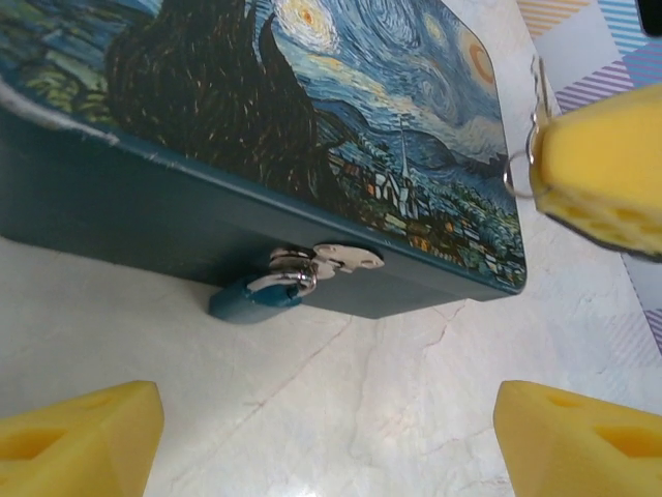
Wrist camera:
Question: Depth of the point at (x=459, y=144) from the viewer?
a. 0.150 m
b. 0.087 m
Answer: a.

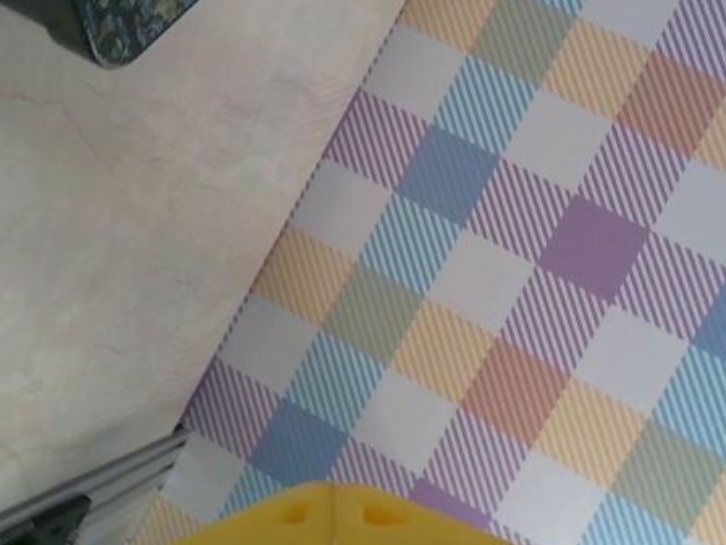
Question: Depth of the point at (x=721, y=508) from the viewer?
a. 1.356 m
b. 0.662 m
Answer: b.

